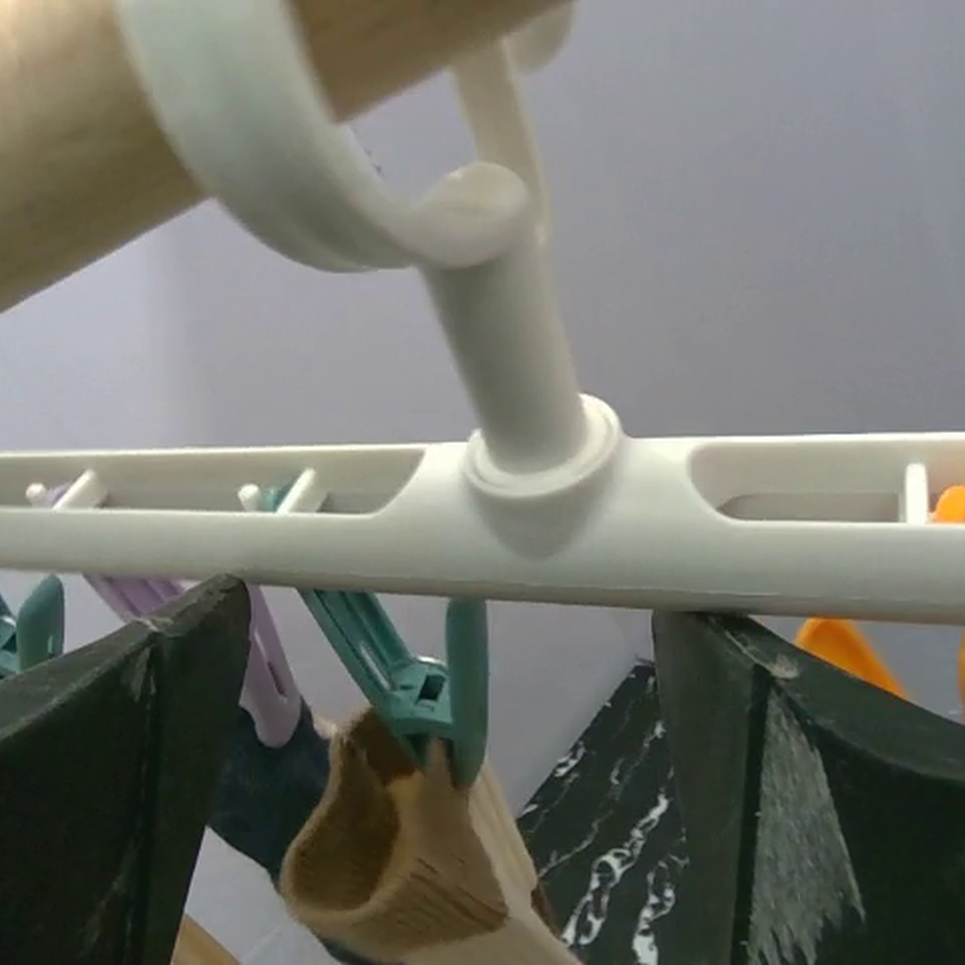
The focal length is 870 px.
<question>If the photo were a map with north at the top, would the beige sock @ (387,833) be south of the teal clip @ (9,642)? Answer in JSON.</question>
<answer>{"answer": "yes"}</answer>
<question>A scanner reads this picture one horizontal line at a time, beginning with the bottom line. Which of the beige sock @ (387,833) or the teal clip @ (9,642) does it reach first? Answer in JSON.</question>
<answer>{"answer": "the beige sock"}</answer>
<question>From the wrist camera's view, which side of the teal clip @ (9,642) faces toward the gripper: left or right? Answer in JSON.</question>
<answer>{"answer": "right"}</answer>
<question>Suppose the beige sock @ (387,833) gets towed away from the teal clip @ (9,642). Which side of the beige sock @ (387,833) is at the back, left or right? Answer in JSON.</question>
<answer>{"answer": "left"}</answer>
